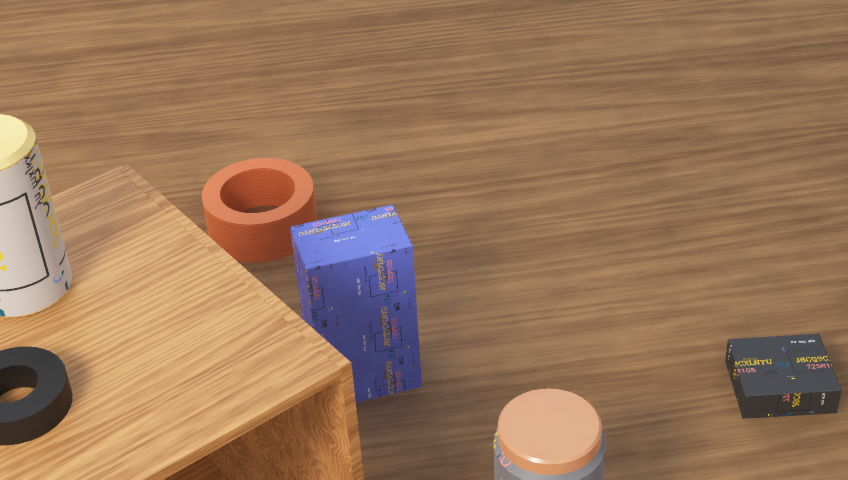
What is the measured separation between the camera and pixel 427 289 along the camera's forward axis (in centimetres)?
134.5

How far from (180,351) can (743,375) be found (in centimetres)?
53.0

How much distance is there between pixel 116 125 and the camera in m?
1.595

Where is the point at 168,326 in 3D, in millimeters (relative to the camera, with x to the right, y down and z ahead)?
(-165, 56, 904)

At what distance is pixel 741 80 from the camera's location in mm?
1610

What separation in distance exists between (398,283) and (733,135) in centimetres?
53.3

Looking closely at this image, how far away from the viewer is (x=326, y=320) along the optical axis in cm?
116.1

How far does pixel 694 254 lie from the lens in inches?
53.86

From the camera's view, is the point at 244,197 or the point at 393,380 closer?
the point at 393,380

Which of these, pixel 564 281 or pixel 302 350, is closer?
pixel 302 350

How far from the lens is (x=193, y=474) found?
116.1 centimetres

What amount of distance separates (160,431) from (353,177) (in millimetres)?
693

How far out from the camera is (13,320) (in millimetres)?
915

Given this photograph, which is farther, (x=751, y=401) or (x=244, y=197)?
(x=244, y=197)

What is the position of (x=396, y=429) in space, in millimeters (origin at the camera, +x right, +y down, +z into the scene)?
(-24, 163, 1202)

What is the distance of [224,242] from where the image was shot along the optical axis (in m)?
1.386

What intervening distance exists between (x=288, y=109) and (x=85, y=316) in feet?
2.367

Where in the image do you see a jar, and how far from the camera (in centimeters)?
(549, 438), 98.2 centimeters
